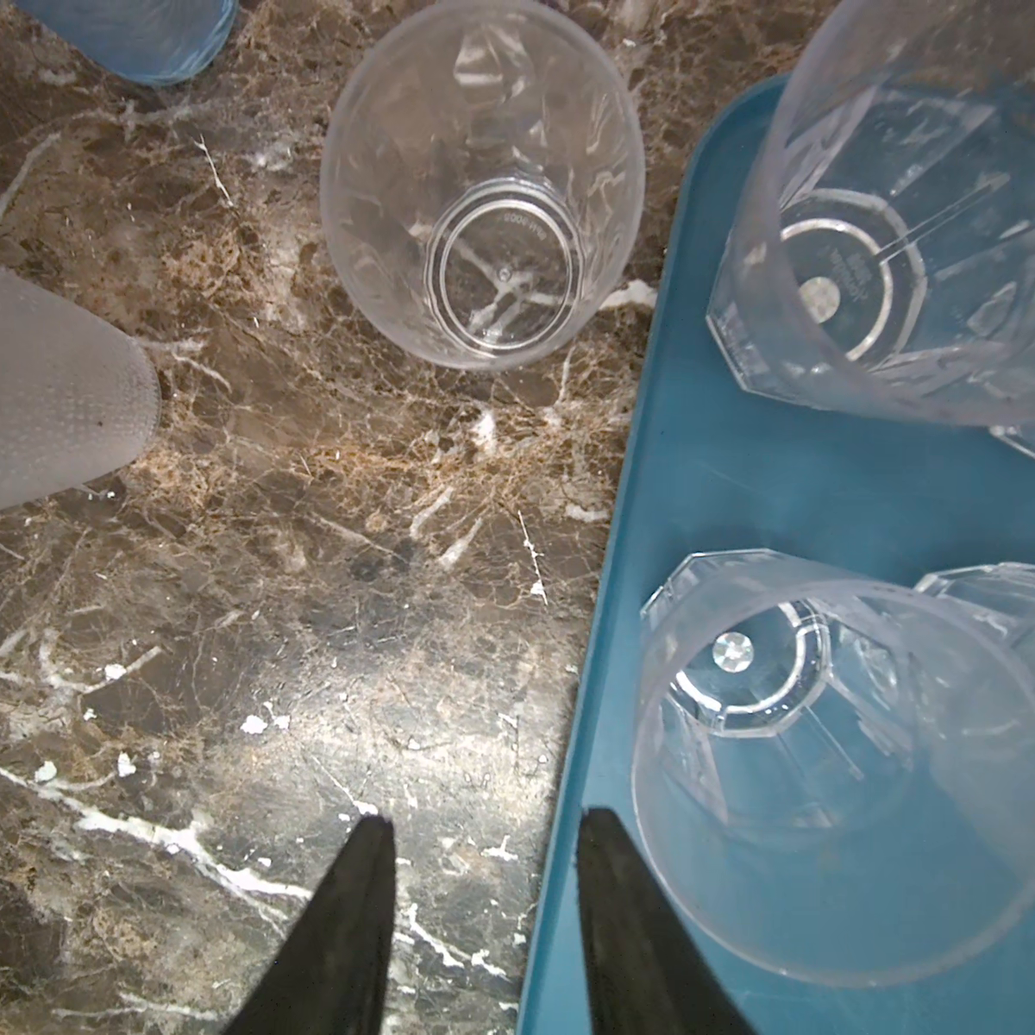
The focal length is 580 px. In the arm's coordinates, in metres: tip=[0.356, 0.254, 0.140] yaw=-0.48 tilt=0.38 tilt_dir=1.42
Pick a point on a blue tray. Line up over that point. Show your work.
Blue tray: at (893, 501)
Going straight down, the gripper lands at: (531, 620)
Offset right in the image ≈ 0.122 m
Offset up in the image ≈ 0.045 m
Image right, in the arm's axes = (cos(yaw), sin(yaw)) = (cos(-0.48), sin(-0.48)) = (0.887, -0.462)
Image up, in the arm's axes = (-sin(yaw), cos(yaw)) = (0.462, 0.887)
Move = offset right * image right + offset up * image up = 0.122 * (0.887, -0.462) + 0.045 * (0.462, 0.887) = (0.129, -0.016) m
New position = tip + move = (0.356, 0.254) + (0.129, -0.016) = (0.485, 0.238) m
Distance to move = sqrt(0.129^2 + (-0.016)^2) = 0.130 m
Lined up already (within 0.02 m)? 0.130 >= 0.02, so no
